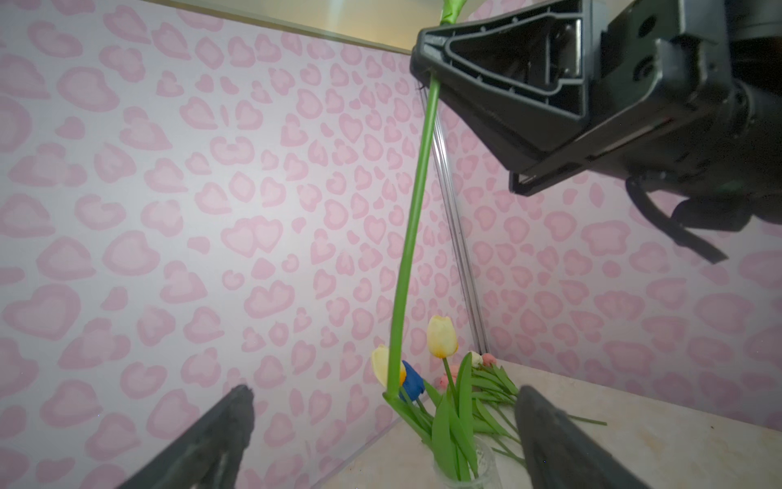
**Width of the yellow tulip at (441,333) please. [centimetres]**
roughly 3.4 cm

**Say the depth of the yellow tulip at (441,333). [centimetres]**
The yellow tulip at (441,333) sits about 31.2 cm away.

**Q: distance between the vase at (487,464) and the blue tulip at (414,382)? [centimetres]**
I get 10.5 cm.

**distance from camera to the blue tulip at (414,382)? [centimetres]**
That's 31.3 cm.

